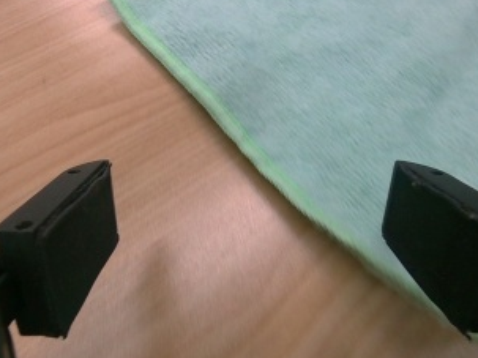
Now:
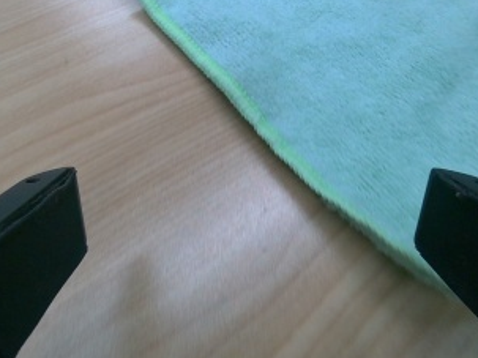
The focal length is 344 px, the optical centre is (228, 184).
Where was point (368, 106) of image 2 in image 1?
[355, 116]
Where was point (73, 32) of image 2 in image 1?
[50, 49]
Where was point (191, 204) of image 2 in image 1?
[175, 228]
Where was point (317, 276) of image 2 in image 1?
[305, 300]
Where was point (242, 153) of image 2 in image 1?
[226, 172]
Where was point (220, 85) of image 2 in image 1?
[202, 100]
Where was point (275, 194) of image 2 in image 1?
[260, 214]
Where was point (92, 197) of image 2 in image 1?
hidden
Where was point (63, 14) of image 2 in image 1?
[40, 30]
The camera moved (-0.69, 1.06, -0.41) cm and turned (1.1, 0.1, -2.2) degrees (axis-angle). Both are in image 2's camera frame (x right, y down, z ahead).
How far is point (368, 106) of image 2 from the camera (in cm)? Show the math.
Same point in image 1: (355, 116)
Lens distortion: small
Corrected for the turn = (355, 116) rotated by (-1.1, -0.1, 2.2) degrees = (356, 128)
Shift in y = 128 − 106 = 22 px
Pixels from centre = 128 − 184 = -56 px
Depth = (focal length × move down − pixels from centre × move ahead) ÷ shift = (344 × 1.06 − (-56) × (-0.41)) ÷ 22 = (364.64 − 22.96) ÷ 22 = 341.68 ÷ 22 = 15.5 cm
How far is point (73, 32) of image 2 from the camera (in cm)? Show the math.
Same point in image 1: (50, 49)
Lens distortion: small
Corrected for the turn = (50, 49) rotated by (-1.1, -0.1, 2.2) degrees = (56, 50)
Shift in y = 50 − 32 = 18 px
Pixels from centre = 50 − 184 = -134 px
Depth = (focal length × move down − pixels from centre × move ahead) ÷ shift = (344 × 1.06 − (-134) × (-0.41)) ÷ 18 = (364.64 − 54.94) ÷ 18 = 309.7 ÷ 18 = 17.2 cm
